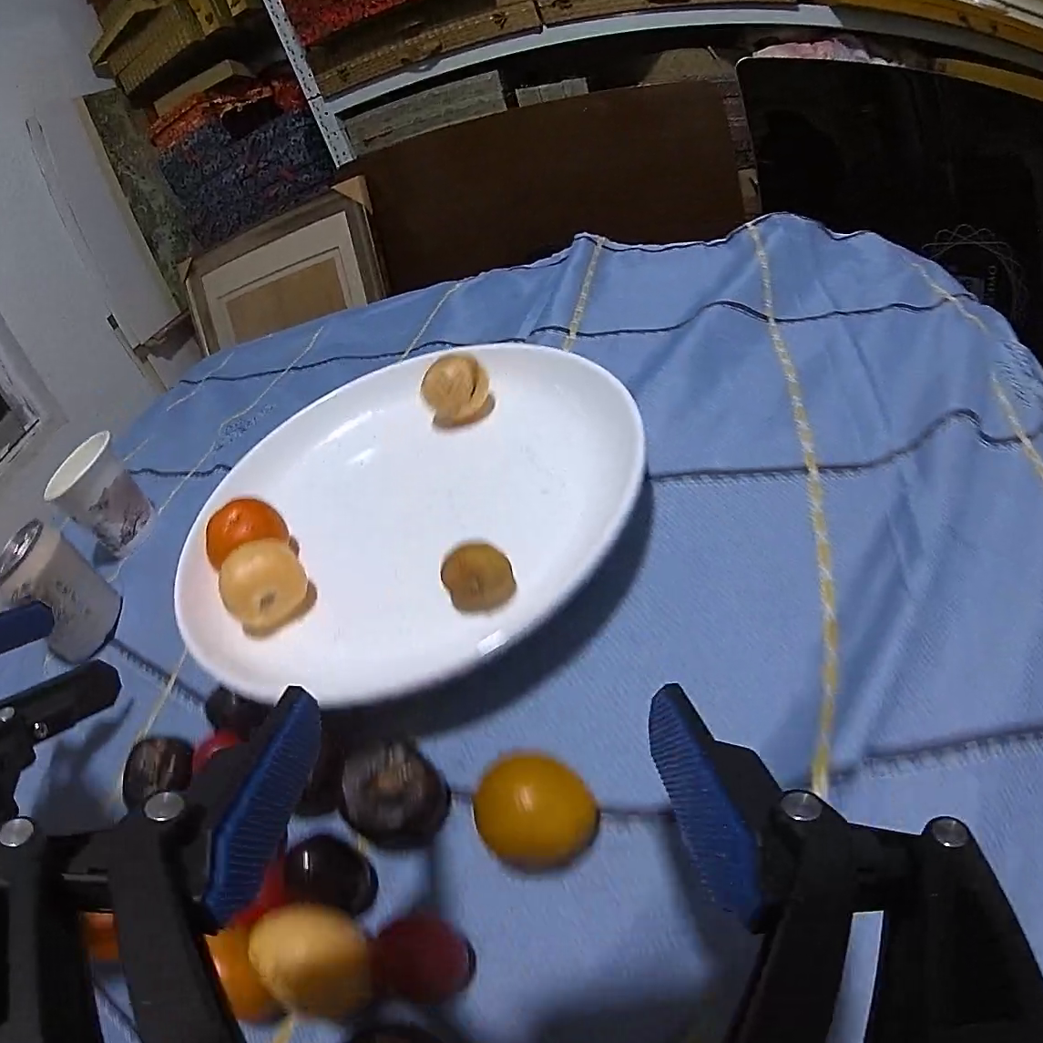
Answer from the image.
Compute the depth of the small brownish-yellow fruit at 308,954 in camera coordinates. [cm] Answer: It's about 12.7 cm away.
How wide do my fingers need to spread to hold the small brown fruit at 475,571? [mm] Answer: About 27 mm across.
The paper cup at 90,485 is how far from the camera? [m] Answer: Its depth is about 0.337 m.
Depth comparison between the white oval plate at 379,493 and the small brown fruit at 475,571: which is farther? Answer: Looks like the white oval plate.
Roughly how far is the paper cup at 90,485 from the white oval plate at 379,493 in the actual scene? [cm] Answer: Just about 23.1 cm.
